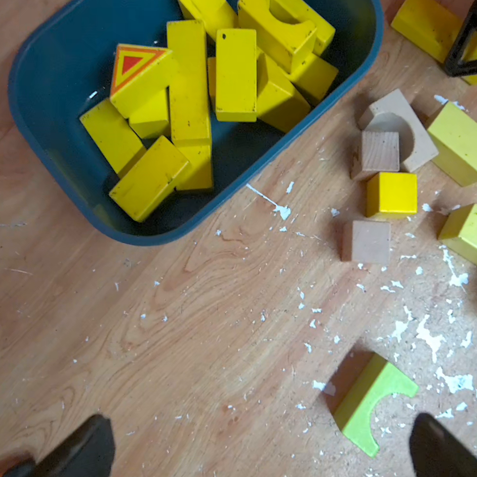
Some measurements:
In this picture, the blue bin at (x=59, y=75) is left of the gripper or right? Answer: left
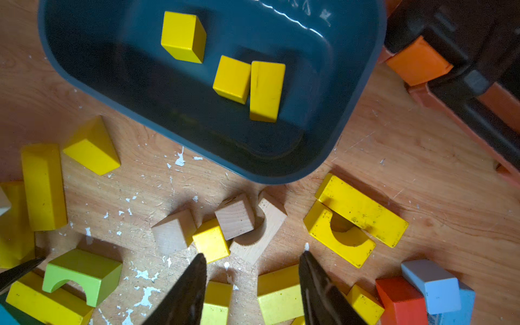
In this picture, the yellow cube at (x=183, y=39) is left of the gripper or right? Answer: left
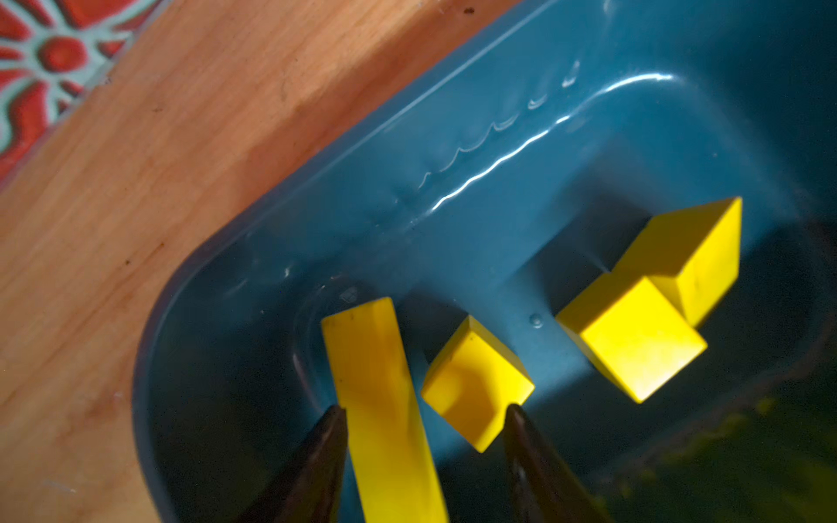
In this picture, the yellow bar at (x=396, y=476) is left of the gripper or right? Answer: left
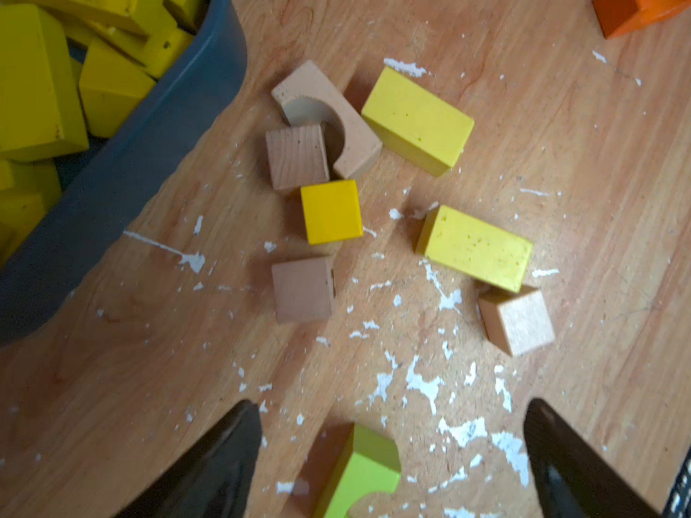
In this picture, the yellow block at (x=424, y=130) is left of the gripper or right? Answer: right
